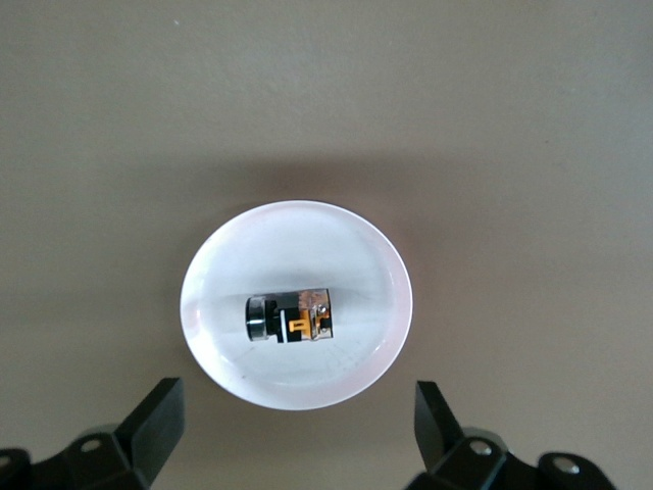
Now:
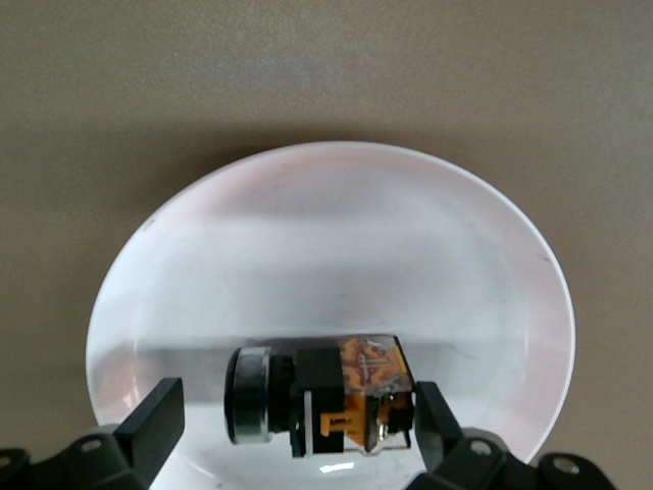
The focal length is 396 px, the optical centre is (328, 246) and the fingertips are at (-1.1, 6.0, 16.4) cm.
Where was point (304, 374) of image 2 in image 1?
[281, 304]
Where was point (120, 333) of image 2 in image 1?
[194, 294]
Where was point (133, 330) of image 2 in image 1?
[199, 292]
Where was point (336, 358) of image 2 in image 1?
[296, 298]
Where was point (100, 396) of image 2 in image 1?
[186, 323]
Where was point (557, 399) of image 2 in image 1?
[408, 316]
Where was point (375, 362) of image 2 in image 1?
[315, 299]
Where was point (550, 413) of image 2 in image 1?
[406, 323]
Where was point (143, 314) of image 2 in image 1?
[204, 284]
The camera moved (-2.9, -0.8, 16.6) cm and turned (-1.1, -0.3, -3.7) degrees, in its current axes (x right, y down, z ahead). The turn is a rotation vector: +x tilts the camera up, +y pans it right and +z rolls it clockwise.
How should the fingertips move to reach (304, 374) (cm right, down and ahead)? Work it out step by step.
Match in image 1: (281, 304)
Lens distortion: small
Without the rotation = (281, 304) rotated by (1.1, 0.3, 3.7) degrees = (280, 293)
Parallax in y = 293 - 374 = -81 px
Pixels from centre = 293 - 246 = 47 px
Depth = (focal length * move down - pixels from centre * move ahead) / parallax = (396 * (-0.8) - 47 * 16.6) / (-81) = (-316.8 - 780.2) / (-81) = -1097 / (-81) = 13.5 cm
Right of the camera = (x - centre x) * depth / focal length = (304 - 328) * 13.5 / 396 = -0.8 cm
Down from the camera = (y - centre y) * depth / focal length = (374 - 246) * 13.5 / 396 = 4.4 cm
From the fingertips = (right, down, depth) - fingertips = (-0.8, 4.4, 13.5) - (-1.1, 6.0, 16.4) = (0.3, -1.6, -2.9) cm
Would the fingertips close on that exact spot? no
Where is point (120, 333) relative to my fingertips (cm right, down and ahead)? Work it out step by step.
Match in image 1: (194, 294)
Lens distortion: small
Without the rotation = (194, 294) rotated by (1.1, 0.3, 3.7) degrees = (194, 278)
Parallax in x = 194 - 120 = 74 px
Pixels from centre = 194 - 328 = -134 px
Depth = (focal length * move right - pixels from centre * move ahead) / parallax = (396 * (-2.9) - (-134) * 16.6) / 74 = (-1148.4 - (-2224.4)) / 74 = 1076 / 74 = 14.5 cm
Right of the camera = (x - centre x) * depth / focal length = (120 - 328) * 14.5 / 396 = -7.6 cm
Down from the camera = (y - centre y) * depth / focal length = (333 - 246) * 14.5 / 396 = 3.2 cm
From the fingertips = (right, down, depth) - fingertips = (-7.6, 3.2, 14.5) - (-1.1, 6.0, 16.4) = (-6.5, -2.8, -1.9) cm
Would the fingertips close on that exact spot? no
